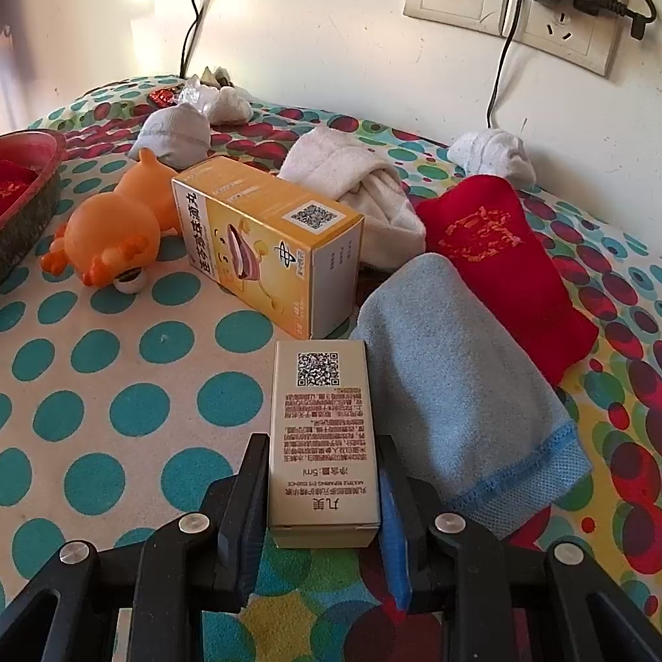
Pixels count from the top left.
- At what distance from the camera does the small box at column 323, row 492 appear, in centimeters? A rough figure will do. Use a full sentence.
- The range from the camera to the small box at column 323, row 492 is 10 centimeters.
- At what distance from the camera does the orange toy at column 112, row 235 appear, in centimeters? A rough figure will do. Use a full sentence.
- The range from the camera to the orange toy at column 112, row 235 is 16 centimeters.
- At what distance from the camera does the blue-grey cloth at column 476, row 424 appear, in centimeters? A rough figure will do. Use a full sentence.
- The range from the camera to the blue-grey cloth at column 476, row 424 is 11 centimeters.
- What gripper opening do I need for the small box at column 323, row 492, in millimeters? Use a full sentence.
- The span of the small box at column 323, row 492 from edge to edge is 28 millimeters.
